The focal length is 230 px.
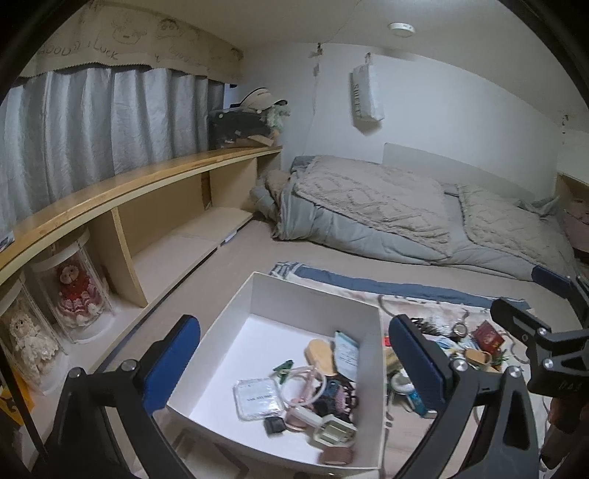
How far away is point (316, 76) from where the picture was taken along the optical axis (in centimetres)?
87.0

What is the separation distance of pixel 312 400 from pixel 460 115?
1.315 m

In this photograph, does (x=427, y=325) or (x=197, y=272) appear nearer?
(x=427, y=325)

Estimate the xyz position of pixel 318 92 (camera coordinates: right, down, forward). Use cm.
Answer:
(13.0, -79.2, 91.3)

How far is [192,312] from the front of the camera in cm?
46.1

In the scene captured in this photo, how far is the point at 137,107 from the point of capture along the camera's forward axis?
488 mm

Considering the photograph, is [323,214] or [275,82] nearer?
[323,214]

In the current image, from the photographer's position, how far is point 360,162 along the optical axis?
37.56 inches

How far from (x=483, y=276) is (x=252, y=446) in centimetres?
93.6

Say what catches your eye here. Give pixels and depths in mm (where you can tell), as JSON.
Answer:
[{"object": "clear packet", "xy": [258, 400]}, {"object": "folded grey-beige quilt", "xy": [387, 210], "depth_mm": 765}, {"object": "white cardboard box", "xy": [317, 294], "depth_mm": 399}, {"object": "green clip", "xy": [284, 367], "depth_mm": 347}]

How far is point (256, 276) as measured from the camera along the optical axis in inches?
16.30

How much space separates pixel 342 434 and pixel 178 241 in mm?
701

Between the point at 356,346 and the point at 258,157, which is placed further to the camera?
the point at 258,157

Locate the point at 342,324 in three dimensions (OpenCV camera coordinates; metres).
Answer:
(0.096, 0.135, 0.412)

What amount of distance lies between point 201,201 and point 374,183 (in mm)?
733

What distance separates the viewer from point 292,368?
36.0 centimetres

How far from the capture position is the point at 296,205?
0.759 meters

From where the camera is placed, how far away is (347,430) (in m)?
0.237
